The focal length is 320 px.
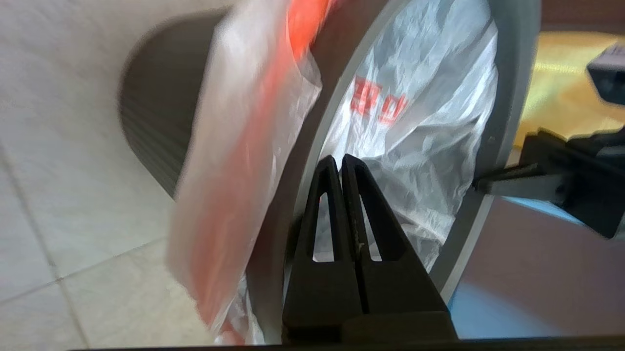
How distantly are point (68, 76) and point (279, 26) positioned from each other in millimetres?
280

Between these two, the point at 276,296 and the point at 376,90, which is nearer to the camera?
the point at 276,296

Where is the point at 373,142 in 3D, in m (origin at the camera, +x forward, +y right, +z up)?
(0.222, 0.042, 0.024)

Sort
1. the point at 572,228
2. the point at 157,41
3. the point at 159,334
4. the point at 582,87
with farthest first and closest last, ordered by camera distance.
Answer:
1. the point at 572,228
2. the point at 582,87
3. the point at 159,334
4. the point at 157,41

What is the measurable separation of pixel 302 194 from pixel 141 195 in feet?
1.037

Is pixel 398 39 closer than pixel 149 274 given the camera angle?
Yes

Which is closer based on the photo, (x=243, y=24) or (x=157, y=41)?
(x=243, y=24)

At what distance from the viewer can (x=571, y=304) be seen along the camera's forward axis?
100.0 centimetres

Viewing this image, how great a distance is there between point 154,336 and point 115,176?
0.746 feet

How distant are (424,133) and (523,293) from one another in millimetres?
1134

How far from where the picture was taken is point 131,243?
1.192ft

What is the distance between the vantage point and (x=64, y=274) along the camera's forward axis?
0.325 m

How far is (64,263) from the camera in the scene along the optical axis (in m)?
0.322

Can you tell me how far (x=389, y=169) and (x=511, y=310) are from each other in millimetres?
1187

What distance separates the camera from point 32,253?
0.303 m

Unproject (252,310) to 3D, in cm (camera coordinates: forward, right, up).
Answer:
(11.2, -2.1, -4.7)

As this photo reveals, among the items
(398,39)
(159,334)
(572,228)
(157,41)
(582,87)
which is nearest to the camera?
(398,39)

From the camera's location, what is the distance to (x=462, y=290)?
4.171ft

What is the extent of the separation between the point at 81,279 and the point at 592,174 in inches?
19.07

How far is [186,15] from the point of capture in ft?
1.059

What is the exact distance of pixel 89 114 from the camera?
0.987 feet

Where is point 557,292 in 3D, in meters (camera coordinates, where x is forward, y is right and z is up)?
(1.018, 0.786, -0.374)

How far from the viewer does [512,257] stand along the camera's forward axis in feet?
3.584
